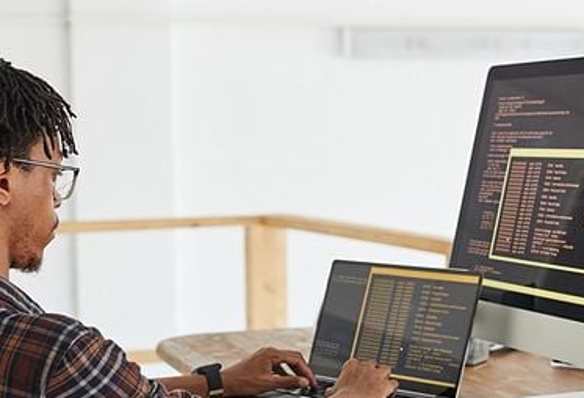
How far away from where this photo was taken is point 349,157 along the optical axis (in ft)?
18.8

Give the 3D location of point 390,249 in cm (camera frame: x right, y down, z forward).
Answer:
(50, 26, 588)

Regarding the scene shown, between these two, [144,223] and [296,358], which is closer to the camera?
[296,358]

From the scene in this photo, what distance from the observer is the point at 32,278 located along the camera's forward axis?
16.4ft

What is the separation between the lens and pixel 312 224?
3.60 meters

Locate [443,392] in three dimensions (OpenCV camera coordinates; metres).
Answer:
(0.19, 0.25, 1.49)

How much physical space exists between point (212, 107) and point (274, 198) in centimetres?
53

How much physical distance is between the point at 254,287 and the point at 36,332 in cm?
297

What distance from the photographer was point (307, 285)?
5.62 meters

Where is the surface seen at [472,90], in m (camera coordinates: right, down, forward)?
(0.91, -0.55, 5.95)

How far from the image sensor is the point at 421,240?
8.80 ft

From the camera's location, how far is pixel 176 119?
5330 millimetres

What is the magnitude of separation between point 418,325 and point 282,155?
4.04 metres

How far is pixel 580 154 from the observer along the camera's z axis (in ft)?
5.00

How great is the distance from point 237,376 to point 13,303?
1.55ft

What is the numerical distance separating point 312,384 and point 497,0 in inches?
186

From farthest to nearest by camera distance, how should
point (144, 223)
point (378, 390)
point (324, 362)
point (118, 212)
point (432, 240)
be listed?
point (118, 212)
point (144, 223)
point (432, 240)
point (324, 362)
point (378, 390)

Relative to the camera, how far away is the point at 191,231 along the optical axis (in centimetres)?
536

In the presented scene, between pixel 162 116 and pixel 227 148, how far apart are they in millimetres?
381

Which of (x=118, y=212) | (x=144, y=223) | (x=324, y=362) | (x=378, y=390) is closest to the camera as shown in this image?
(x=378, y=390)

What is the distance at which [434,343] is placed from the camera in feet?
5.05

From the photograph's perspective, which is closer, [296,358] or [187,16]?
[296,358]

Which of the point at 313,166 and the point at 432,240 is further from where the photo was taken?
the point at 313,166
